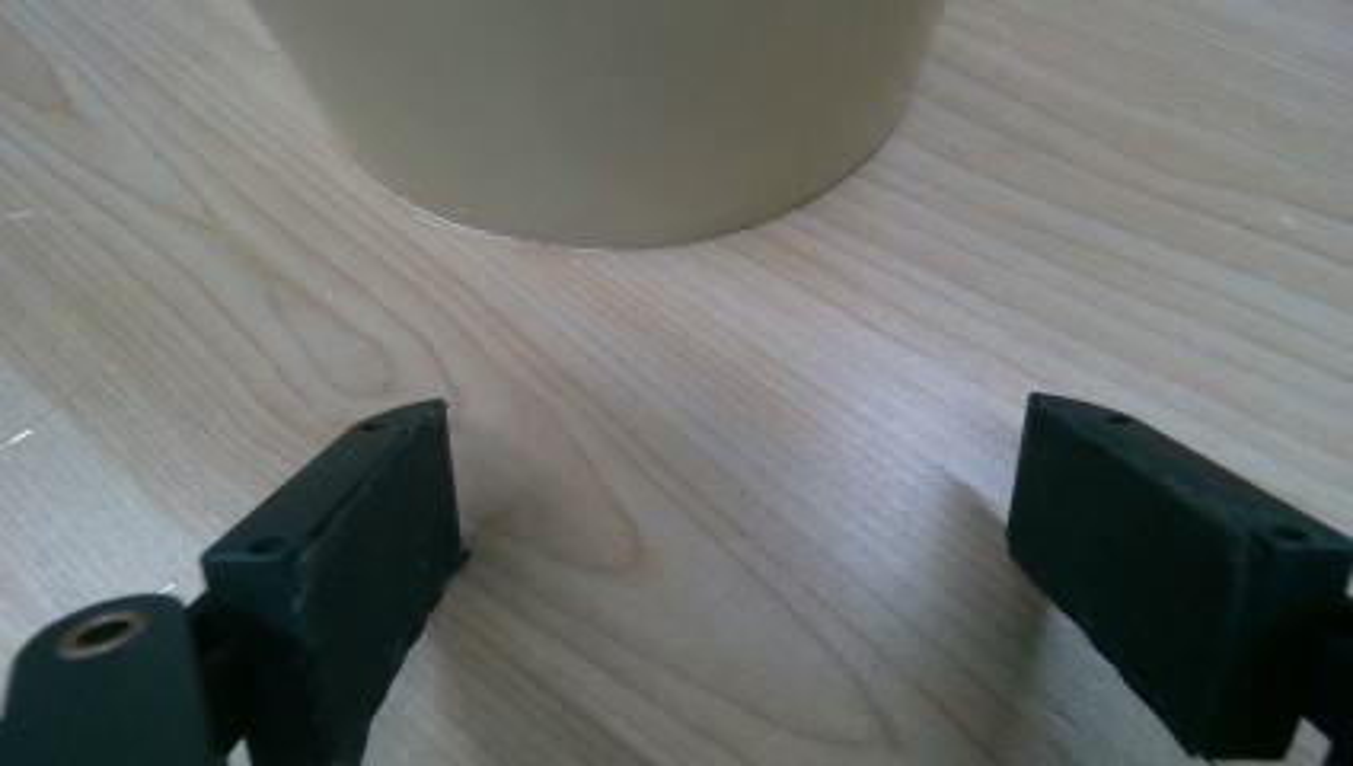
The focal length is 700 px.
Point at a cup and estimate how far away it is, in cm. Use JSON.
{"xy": [585, 122], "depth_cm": 10.1}
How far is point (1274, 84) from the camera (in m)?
0.149
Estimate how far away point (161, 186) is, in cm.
13.5
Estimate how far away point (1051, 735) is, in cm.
8.8
